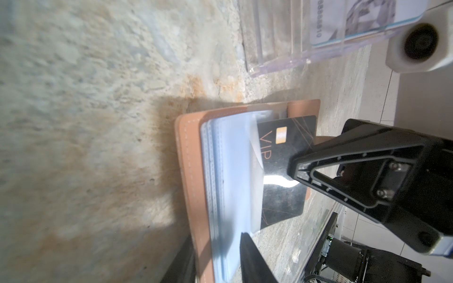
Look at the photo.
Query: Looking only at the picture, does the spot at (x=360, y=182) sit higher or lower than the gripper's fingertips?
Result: Higher.
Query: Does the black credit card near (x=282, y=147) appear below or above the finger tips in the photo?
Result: Above.
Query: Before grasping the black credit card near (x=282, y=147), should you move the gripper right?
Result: Yes.
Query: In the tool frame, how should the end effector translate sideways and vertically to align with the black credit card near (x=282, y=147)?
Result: Right: 4.6 cm, up: 3.8 cm.
